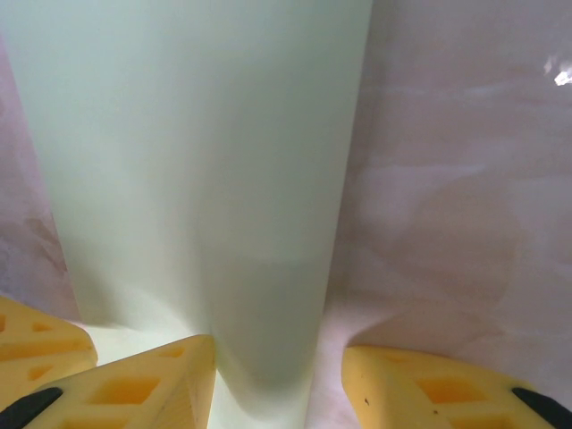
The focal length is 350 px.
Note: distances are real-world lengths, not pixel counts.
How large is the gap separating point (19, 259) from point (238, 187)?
0.092m

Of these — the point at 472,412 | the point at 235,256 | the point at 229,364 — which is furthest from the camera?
the point at 229,364

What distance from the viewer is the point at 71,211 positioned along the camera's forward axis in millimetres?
91

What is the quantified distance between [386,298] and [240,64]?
0.167ft

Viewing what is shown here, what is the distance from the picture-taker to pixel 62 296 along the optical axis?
0.114m

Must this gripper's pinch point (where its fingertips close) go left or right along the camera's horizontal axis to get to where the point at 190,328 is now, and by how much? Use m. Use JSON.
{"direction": "left", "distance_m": 0.027}

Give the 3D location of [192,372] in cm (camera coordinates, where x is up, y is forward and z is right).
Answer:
(-3.3, 7.4, -2.0)

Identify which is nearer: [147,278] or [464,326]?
[464,326]

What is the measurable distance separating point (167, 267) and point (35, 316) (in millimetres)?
48

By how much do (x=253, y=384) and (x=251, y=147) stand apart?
0.068 meters

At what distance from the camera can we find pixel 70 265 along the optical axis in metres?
0.104

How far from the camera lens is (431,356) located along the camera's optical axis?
7.3 cm

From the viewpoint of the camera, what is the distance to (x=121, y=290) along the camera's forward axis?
10.0cm

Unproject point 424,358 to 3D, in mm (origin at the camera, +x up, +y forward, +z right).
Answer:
(-30, 73, 29)

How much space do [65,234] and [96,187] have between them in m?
0.024

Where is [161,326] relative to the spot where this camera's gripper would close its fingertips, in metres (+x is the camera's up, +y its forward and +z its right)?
(0.004, 0.007, -0.036)

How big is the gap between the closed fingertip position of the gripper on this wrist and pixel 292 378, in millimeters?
7

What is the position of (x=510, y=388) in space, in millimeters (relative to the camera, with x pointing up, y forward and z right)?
(-31, 63, 41)

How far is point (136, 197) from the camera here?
8.1 cm

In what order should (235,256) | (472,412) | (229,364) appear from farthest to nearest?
(229,364), (235,256), (472,412)

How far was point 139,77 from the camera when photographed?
0.215 feet

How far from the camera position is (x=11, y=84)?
8.0 centimetres

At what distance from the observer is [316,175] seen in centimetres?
6.2

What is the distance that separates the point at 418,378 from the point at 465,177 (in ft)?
0.133

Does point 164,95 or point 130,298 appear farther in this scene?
point 130,298

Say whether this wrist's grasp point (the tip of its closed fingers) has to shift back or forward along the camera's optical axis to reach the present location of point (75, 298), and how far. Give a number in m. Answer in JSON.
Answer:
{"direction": "forward", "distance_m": 0.018}

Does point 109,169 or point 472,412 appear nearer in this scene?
point 472,412
